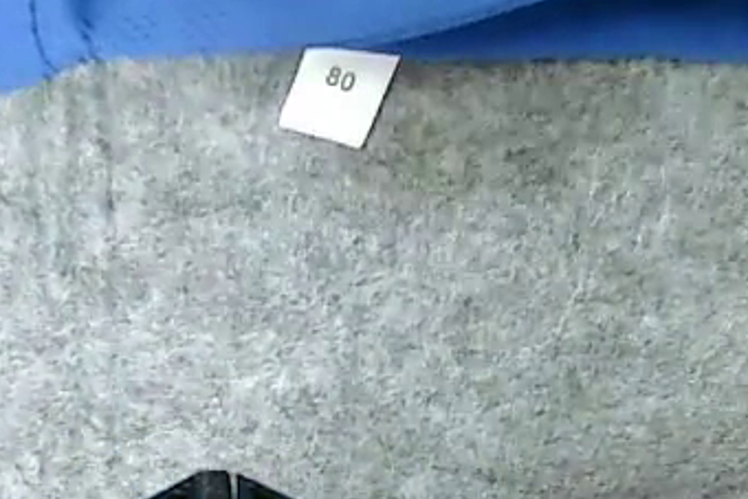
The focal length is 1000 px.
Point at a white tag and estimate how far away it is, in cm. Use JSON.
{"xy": [339, 97], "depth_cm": 15.5}
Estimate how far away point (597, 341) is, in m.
0.18
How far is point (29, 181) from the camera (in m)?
0.16
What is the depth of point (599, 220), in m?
0.17
